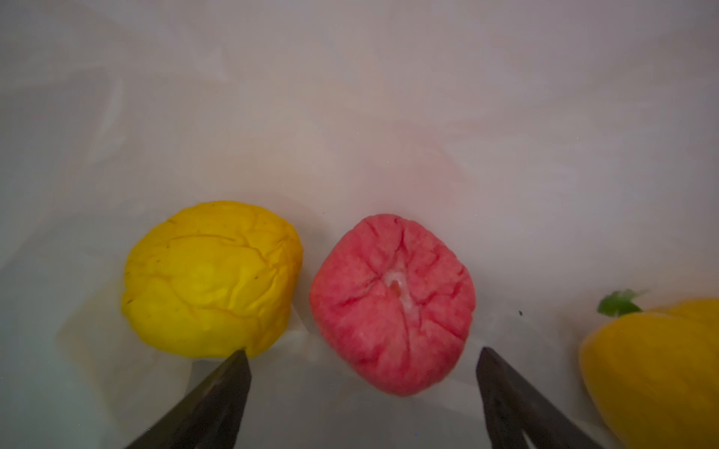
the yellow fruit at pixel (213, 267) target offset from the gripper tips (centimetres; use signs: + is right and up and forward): [-5.8, +2.6, +2.1]
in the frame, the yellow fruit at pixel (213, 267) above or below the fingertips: above
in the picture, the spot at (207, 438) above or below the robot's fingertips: below
